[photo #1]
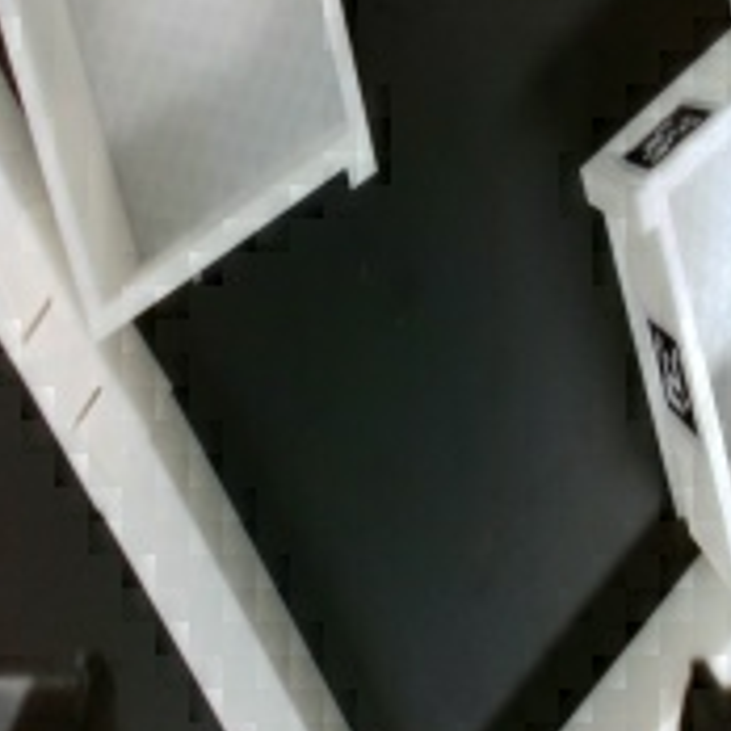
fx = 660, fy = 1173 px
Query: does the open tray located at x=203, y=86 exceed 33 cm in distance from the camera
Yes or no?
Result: no
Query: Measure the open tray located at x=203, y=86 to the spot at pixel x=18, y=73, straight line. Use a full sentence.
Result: Going straight from the open tray located at x=203, y=86 to the spot at pixel x=18, y=73 covers 6.0 cm.
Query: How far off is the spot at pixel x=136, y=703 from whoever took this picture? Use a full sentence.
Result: The photo places the spot at pixel x=136, y=703 at a depth of 24.7 cm.
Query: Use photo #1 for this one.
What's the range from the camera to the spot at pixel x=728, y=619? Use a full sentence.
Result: The spot at pixel x=728, y=619 lies at roughly 23.0 cm from the camera.
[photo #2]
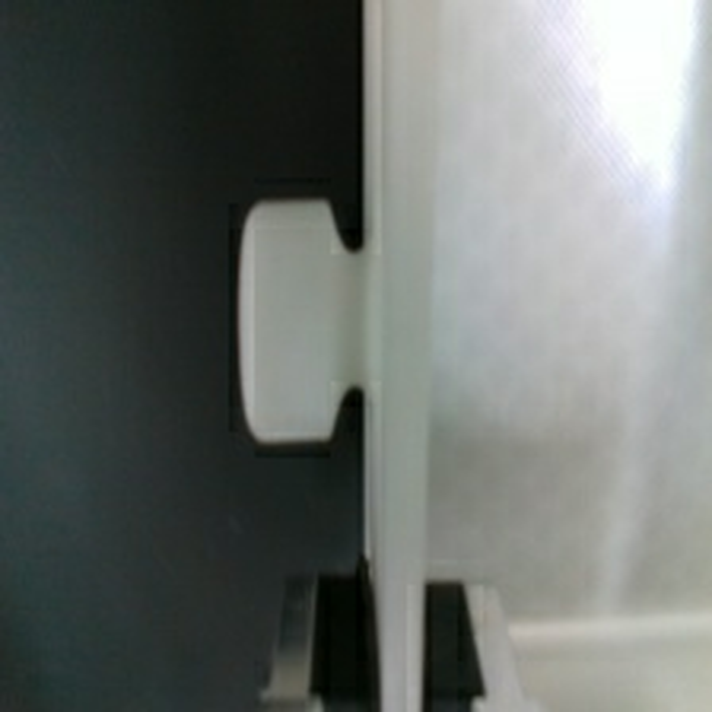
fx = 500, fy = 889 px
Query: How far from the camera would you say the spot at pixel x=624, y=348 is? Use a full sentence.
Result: From the look of it, the spot at pixel x=624, y=348 is 11.9 cm from the camera.
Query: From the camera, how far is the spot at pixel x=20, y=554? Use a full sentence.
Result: Relative to the camera, the spot at pixel x=20, y=554 sits at a depth of 13.0 cm.
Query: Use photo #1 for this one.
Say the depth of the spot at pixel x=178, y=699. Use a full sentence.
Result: The distance from the camera to the spot at pixel x=178, y=699 is 24.8 cm.
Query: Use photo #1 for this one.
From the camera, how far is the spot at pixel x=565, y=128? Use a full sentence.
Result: The distance from the camera to the spot at pixel x=565, y=128 is 22.4 cm.
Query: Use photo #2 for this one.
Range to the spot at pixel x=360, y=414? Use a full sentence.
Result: Seen from the camera, the spot at pixel x=360, y=414 lies at a depth of 12.2 cm.
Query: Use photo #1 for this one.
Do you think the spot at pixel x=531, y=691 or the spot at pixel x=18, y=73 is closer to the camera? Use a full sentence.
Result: Of the spot at pixel x=531, y=691 and the spot at pixel x=18, y=73, the camera is closer to the spot at pixel x=18, y=73.
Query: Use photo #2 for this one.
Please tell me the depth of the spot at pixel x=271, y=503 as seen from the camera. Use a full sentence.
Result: In camera coordinates, the spot at pixel x=271, y=503 has a depth of 12.7 cm.
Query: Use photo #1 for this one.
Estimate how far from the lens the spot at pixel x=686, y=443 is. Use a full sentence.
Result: The spot at pixel x=686, y=443 has a depth from the camera of 21.6 cm.
